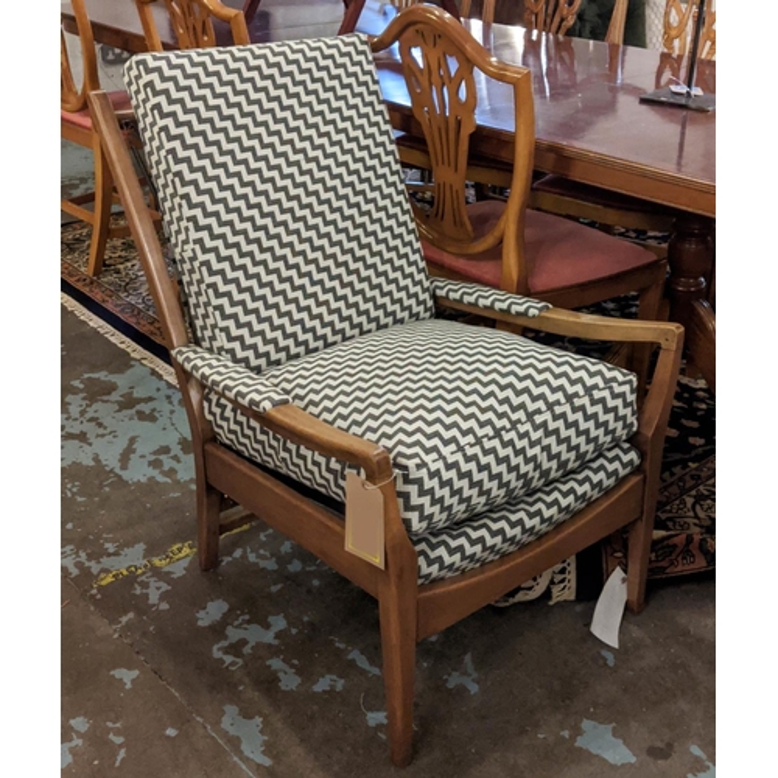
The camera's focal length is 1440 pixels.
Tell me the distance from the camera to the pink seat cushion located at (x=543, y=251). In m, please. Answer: Roughly 2.67 m
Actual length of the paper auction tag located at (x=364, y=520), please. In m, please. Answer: Roughly 0.12 m
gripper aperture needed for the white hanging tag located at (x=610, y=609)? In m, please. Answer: Roughly 0.05 m
